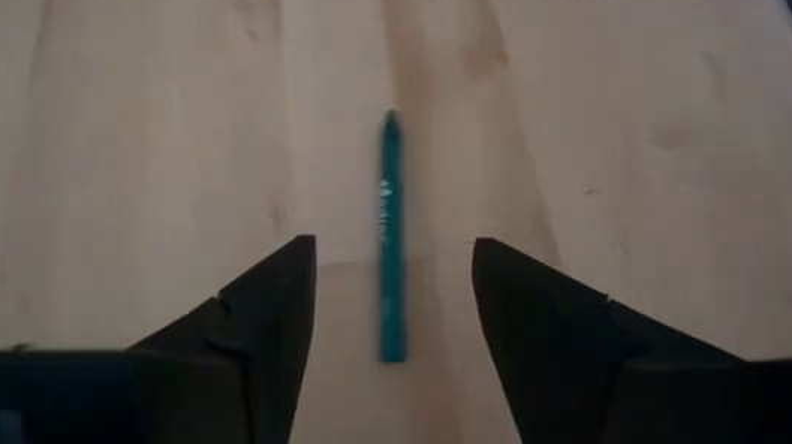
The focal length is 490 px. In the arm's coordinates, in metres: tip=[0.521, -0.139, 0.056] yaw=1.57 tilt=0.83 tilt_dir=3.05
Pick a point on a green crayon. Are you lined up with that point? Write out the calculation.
Green crayon: at (391, 244)
Going straight down, the gripper lands at: (374, 317)
Gap right in the image ≈ 0.006 m
Gap up in the image ≈ 0.025 m
Image right, in the arm's axes = (cos(yaw), sin(yaw)) = (cos(1.57), sin(1.57)) = (0.001, 1.000)
Image up, in the arm's axes = (-sin(yaw), cos(yaw)) = (-1.000, 0.001)
Move = gap right × image right + gap up × image up = 0.006 × (0.001, 1.000) + 0.025 × (-1.000, 0.001) = (-0.025, 0.006) m
Target = tip + move = (0.521, -0.139) + (-0.025, 0.006) = (0.496, -0.133) m
Length of the move = √((-0.025)² + 0.006²) = 0.026 m
Lined up (within 0.02 m)? 0.026 ≥ 0.02, so no
